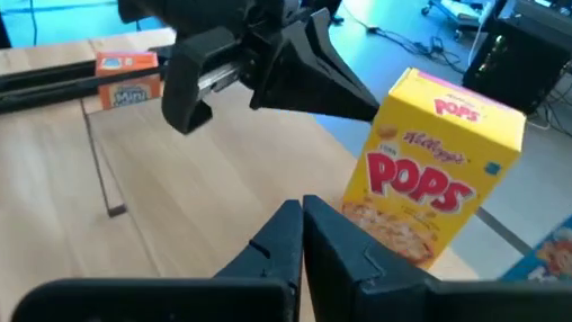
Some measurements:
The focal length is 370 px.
### Give me the difference in range between point x=26, y=264 and point x=151, y=225, the first being farther. In cm, please. A rough figure will do. Answer in a sentence.
The gap is 11 cm.

### Please tell me whether point x=477, y=17 or point x=94, y=137 is farther from the camera. Answer in a sentence.
That's point x=477, y=17.

### From this vantage point, how far off is point x=454, y=24? In cm, please. A rough figure will do. Tell me briefly.
332 cm.

### What's the distance to point x=566, y=198 from the camera position? In cm, please. A rough figure will do. Tell me briefly.
About 193 cm.

